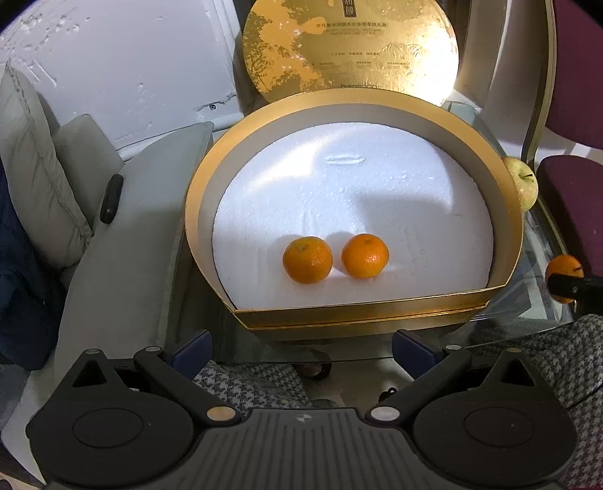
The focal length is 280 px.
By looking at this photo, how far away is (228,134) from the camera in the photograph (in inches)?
13.13

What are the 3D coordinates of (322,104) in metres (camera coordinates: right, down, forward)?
(0.024, -0.241, 0.375)

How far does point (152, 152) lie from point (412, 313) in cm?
50.3

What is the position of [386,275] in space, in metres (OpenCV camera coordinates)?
(0.084, 0.012, 0.286)

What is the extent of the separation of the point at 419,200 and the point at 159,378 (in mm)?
335

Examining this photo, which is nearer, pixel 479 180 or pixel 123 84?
pixel 479 180

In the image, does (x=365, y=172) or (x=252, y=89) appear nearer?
(x=365, y=172)

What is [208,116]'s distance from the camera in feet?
1.674

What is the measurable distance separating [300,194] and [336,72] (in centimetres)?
22.9

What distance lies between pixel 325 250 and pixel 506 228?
20.8 centimetres

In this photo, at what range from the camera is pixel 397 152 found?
366mm

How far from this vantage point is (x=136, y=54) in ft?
1.127

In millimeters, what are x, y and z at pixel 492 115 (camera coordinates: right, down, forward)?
(422, -336, 463)

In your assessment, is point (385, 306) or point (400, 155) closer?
point (385, 306)

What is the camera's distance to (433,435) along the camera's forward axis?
1.88 inches

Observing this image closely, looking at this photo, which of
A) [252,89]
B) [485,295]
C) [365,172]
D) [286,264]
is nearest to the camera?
[485,295]

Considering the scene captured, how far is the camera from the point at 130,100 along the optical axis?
0.436 meters

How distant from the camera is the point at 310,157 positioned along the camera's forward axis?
380mm

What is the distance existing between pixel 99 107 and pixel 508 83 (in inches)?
35.06

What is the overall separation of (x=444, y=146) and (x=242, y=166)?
303 mm

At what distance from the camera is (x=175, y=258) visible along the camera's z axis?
34.7 cm

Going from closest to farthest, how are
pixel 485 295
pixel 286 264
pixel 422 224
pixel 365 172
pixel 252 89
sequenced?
1. pixel 485 295
2. pixel 286 264
3. pixel 422 224
4. pixel 365 172
5. pixel 252 89

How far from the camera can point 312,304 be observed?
283mm
